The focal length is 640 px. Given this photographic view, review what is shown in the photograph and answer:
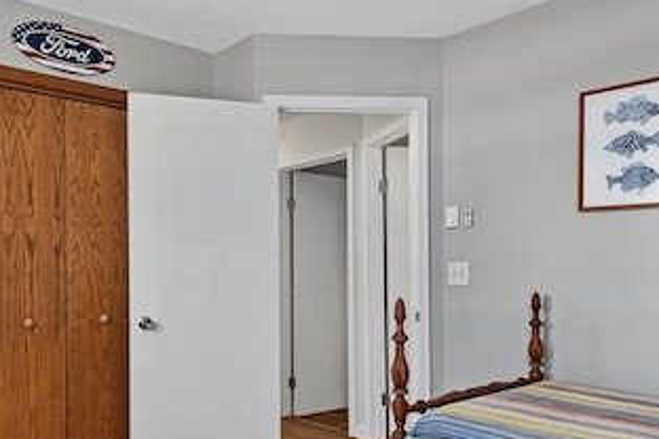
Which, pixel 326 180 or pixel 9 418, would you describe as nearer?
pixel 9 418

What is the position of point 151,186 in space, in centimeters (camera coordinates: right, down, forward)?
(-88, -15, 310)

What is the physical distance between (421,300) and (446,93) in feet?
3.71

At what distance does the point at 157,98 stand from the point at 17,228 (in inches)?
36.0

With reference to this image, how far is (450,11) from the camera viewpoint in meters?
3.34

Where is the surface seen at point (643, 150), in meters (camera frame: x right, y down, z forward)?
(1.30, -0.27, 2.88)

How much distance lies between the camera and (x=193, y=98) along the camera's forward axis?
11.4 ft

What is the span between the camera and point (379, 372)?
14.4 ft

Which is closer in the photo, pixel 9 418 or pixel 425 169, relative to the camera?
pixel 9 418

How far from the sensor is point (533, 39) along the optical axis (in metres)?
3.30

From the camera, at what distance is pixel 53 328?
295cm

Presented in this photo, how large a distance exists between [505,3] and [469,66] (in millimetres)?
378

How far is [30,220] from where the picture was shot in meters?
2.89

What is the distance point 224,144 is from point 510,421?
6.33 ft

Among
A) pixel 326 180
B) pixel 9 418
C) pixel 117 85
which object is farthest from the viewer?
pixel 326 180

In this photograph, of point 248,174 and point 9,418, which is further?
point 248,174

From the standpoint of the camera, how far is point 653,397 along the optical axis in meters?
2.57

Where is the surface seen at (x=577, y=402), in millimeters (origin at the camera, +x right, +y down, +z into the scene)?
(896, 675, 2391)

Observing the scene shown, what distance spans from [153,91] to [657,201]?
246 cm

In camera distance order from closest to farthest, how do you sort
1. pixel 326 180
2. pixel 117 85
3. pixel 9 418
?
pixel 9 418 → pixel 117 85 → pixel 326 180

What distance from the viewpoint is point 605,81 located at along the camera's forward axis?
3.03 metres

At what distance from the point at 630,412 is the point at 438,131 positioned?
1.87 meters

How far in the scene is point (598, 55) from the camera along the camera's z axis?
120 inches
